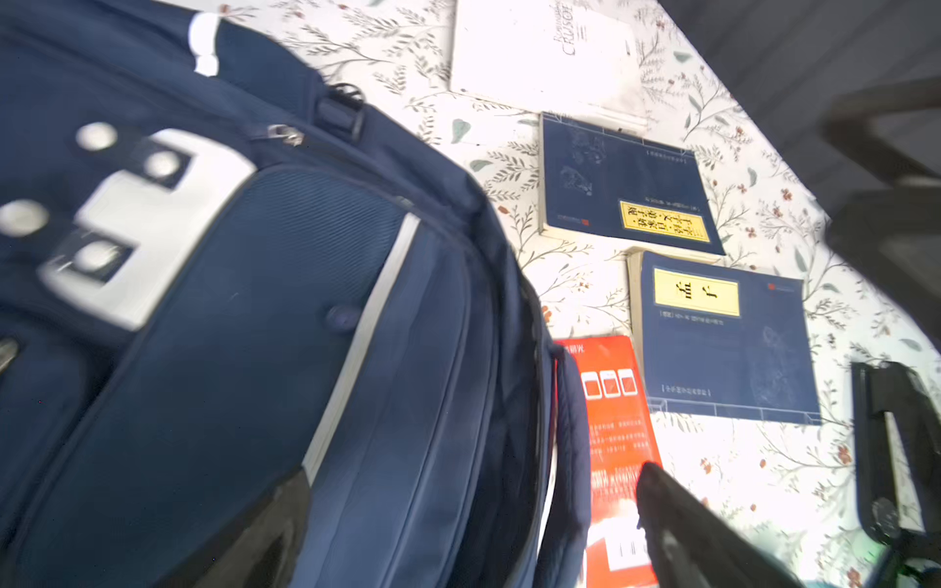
The lateral offset of the white book at [544, 56] from the gripper fingertips is 8.4cm right.
From the end effector fingertips to the bag at [292, 401] it is 12.1cm.
The left-right offset of the navy booklet at [717, 321] with respect to the end effector is 23.2cm right.
The navy booklet at [717, 321] has a depth from the camera of 30.5cm.
Aligning the fingers with the white book at [544, 56], as seen in the wrist camera, takes a vertical move of 14.2cm up.
